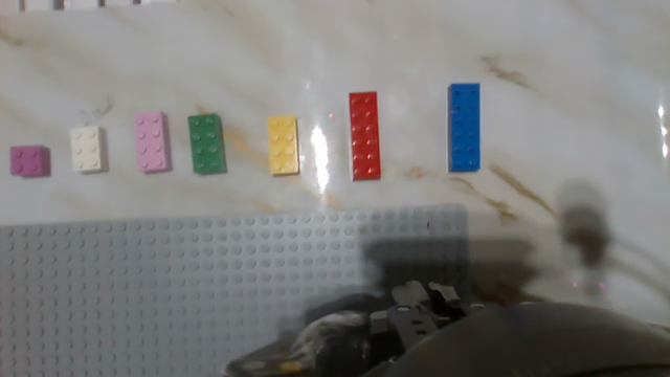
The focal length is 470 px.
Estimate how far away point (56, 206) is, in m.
0.271
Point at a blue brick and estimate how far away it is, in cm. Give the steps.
Location: (465, 127)
Edges: (464, 83), (464, 171)
Size in the image = 171 - 83 = 88 px
Physical size ≈ 4.9 cm
Distance from the camera = focal length * physical size / size in the image = 470 * 4.9 / 88 = 26.2 cm
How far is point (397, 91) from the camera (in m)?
0.274
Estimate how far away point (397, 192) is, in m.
0.272
